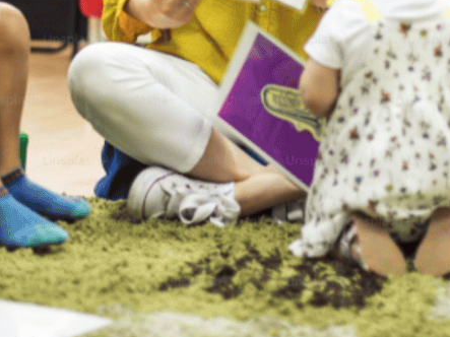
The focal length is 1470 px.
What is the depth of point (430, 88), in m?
2.10
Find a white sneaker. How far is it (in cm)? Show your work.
Location: (181, 198)
Edge pixels: (129, 189), (237, 208)
Size in the image = √((237 - 129)² + (208 - 189)²) = 110 px
Physical size ≈ 17.6 cm
Depth = focal length · physical size / size in the image = 1470 · 17.6 / 110 = 235.2 cm
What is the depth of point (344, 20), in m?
2.10
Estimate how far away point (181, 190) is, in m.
2.33
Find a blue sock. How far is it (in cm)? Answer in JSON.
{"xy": [9, 222], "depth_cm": 215.4}
